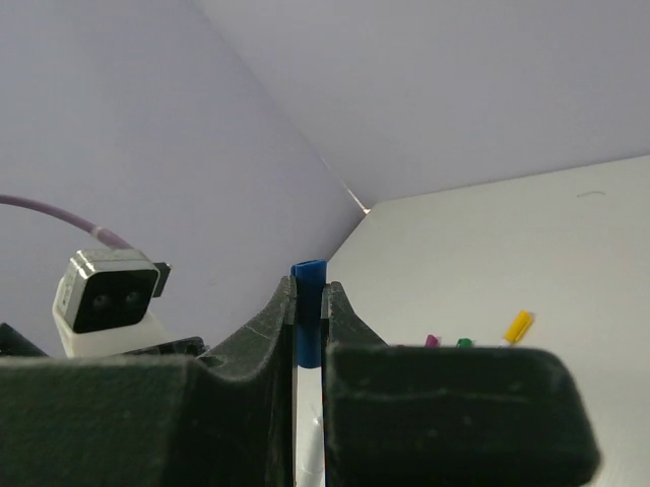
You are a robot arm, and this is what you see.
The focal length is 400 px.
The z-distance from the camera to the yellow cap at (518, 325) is 17.0 inches.
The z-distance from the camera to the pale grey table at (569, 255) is 18.4 inches.
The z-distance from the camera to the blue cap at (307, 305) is 5.7 inches.
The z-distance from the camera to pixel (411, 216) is 31.3 inches.
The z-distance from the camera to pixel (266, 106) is 34.4 inches.
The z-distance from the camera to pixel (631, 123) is 19.2 inches.
